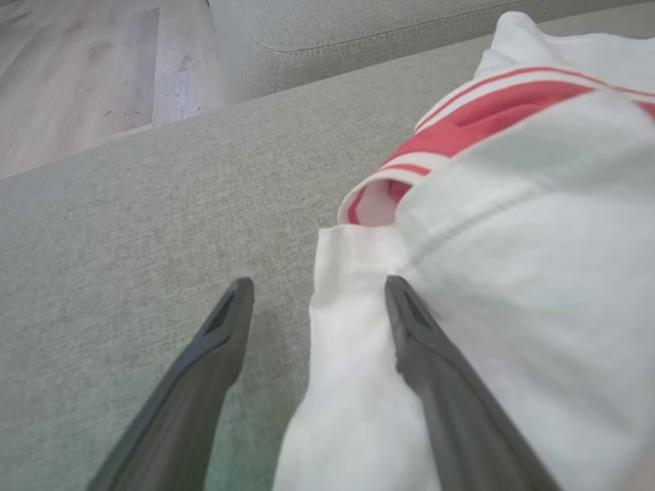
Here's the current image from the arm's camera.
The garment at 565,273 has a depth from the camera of 6.7 cm.
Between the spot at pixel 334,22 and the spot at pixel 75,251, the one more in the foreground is the spot at pixel 75,251.
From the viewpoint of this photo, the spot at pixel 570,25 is 24.6 cm away.
